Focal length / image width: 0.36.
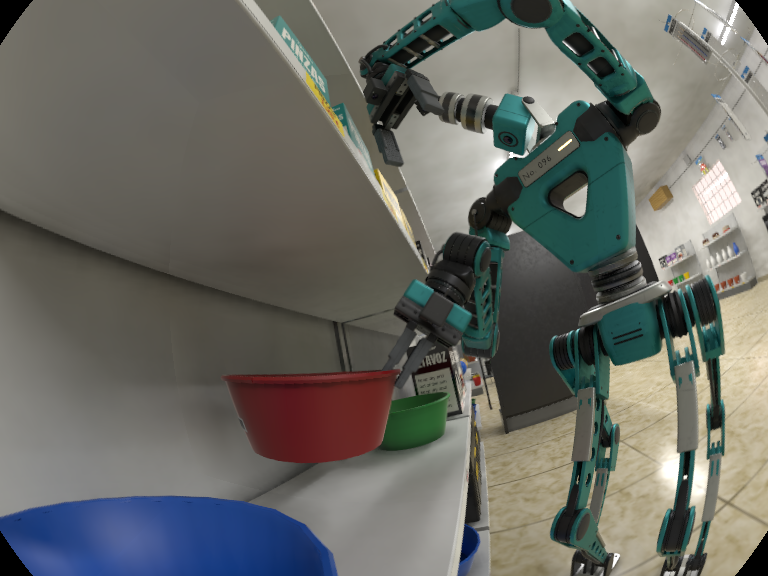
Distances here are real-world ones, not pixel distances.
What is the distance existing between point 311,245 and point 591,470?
628 mm

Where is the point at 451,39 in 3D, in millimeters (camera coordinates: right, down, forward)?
(101, -372, 281)

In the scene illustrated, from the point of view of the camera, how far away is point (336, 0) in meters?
0.95

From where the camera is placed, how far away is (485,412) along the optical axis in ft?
9.56

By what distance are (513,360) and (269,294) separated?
209.9 cm

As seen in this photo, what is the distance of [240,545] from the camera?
0.13m

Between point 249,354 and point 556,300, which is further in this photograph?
point 556,300

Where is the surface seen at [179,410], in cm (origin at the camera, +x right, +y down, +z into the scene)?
(-31.1, 18.6, 30.5)

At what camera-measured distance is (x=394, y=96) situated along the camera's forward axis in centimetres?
34.8

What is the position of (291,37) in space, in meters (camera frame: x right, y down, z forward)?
(-0.110, -0.298, 0.215)

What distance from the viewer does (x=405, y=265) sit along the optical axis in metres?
0.54

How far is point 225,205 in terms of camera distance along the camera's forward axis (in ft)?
0.83

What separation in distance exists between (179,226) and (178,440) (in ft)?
1.01

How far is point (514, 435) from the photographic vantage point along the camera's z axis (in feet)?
5.97

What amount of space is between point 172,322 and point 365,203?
355 millimetres

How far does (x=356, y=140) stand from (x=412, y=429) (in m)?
0.58

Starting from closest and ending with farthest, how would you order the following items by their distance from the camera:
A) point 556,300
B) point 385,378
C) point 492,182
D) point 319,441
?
1. point 319,441
2. point 385,378
3. point 556,300
4. point 492,182

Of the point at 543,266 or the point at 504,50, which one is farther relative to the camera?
the point at 543,266

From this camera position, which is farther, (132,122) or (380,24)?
(380,24)

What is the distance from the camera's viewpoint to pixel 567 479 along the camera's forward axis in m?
0.89

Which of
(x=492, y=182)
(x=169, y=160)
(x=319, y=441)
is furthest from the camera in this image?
(x=492, y=182)

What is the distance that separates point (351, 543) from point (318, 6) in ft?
6.98

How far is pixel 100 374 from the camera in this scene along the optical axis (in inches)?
7.89
